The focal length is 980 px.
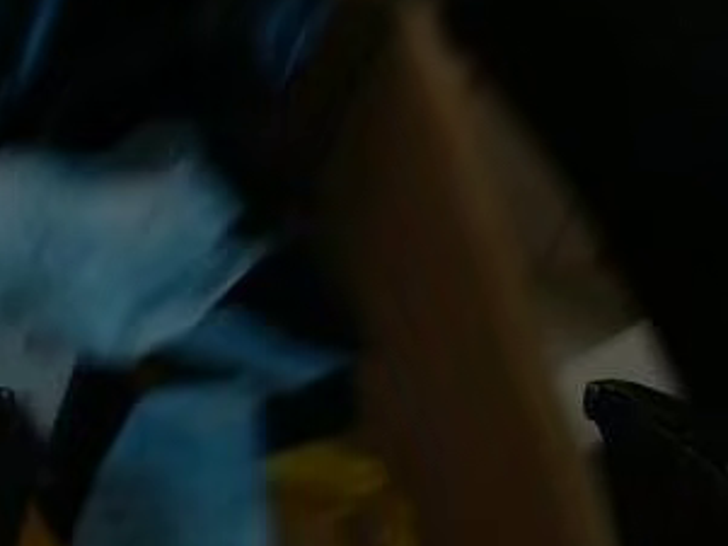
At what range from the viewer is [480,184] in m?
0.436

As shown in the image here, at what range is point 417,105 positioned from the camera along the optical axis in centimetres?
46.4

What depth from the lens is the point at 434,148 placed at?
45.1 centimetres

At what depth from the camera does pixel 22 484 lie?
105 millimetres

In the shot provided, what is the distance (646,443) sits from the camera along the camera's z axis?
0.325ft
